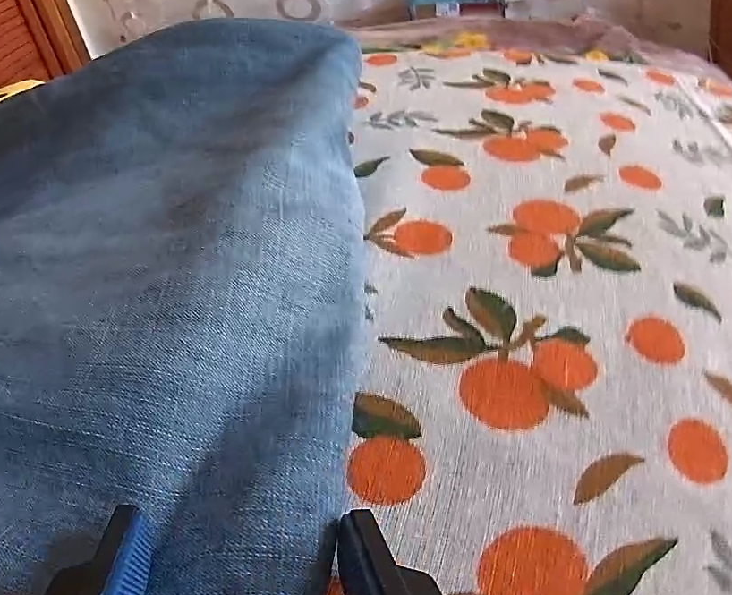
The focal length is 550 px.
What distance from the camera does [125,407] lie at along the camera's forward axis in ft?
0.43

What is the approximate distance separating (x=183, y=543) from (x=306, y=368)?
60 mm

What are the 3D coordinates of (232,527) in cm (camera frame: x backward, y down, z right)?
(-11.7, 5.2, -3.0)

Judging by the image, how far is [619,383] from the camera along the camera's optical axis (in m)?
0.20

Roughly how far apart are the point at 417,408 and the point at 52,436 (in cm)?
11.9

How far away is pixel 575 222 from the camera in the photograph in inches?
10.49

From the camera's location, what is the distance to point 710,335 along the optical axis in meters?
0.21

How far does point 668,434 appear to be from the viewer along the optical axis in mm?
178

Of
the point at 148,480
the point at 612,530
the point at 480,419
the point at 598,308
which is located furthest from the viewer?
the point at 598,308

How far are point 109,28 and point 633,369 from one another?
7.616ft

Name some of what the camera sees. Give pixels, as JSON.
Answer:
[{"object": "jeans", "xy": [114, 312]}]

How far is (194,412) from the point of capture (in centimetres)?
13.3

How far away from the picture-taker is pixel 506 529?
15.6 cm

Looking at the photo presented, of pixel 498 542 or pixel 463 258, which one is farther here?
pixel 463 258

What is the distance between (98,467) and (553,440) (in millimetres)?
143

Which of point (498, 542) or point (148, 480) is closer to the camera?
point (148, 480)

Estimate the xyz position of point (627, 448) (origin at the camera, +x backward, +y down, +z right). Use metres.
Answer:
(-0.174, 0.047, 0.094)

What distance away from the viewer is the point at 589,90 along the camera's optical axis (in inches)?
15.02
